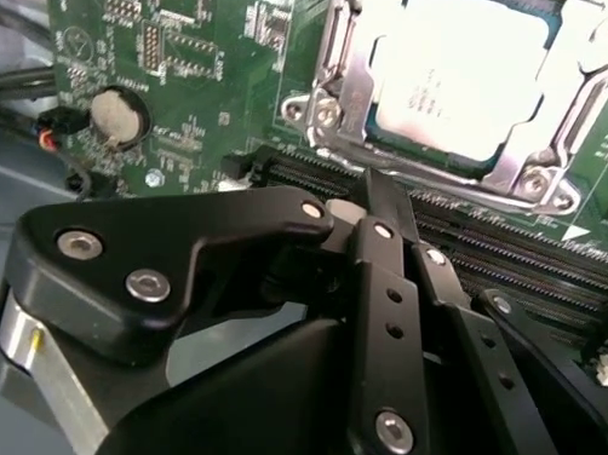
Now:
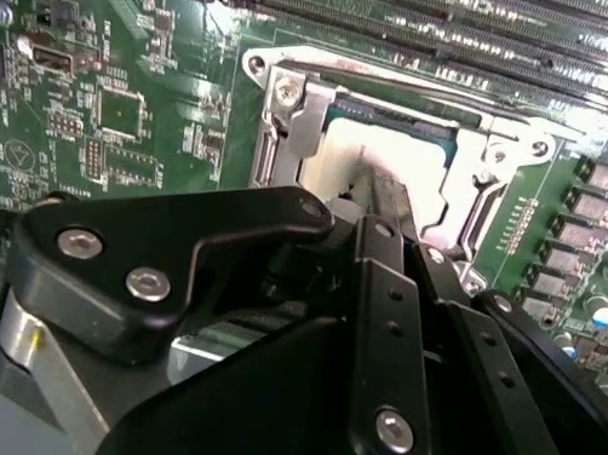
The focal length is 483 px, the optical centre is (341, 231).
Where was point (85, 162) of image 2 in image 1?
[143, 52]
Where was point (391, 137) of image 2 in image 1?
[484, 9]
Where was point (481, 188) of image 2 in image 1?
[586, 76]
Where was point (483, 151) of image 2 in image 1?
[594, 29]
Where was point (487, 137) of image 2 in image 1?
[601, 10]
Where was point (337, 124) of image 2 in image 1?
out of view
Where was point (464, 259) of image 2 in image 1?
[557, 165]
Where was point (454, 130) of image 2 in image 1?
[560, 0]
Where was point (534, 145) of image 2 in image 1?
out of view
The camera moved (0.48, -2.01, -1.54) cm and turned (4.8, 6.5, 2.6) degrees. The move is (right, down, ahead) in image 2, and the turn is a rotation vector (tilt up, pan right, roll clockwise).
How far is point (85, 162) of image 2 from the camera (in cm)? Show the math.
Same point in image 1: (143, 52)
Lens distortion: small
Corrected for the turn = (143, 52) rotated by (-4.8, -6.5, -2.6) degrees = (75, 99)
Disparity in y = 99 − 162 = -63 px
Pixels from centre = 99 − 231 = -132 px
Depth = (focal length × move down − pixels from centre × move ahead) / disparity = (483 × (-2.01) − (-132) × (-1.54)) / (-63) = (-970.83 − 203.28) / (-63) = -1174.11 / (-63) = 18.6 cm
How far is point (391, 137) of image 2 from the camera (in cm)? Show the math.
Same point in image 1: (484, 9)
Lens distortion: small
Corrected for the turn = (484, 9) rotated by (-4.8, -6.5, -2.6) degrees = (414, 56)
Disparity in y = 56 − 137 = -81 px
Pixels from centre = 56 − 231 = -175 px
Depth = (focal length × move down − pixels from centre × move ahead) / disparity = (483 × (-2.01) − (-175) × (-1.54)) / (-81) = (-970.83 − 269.5) / (-81) = -1240.33 / (-81) = 15.3 cm
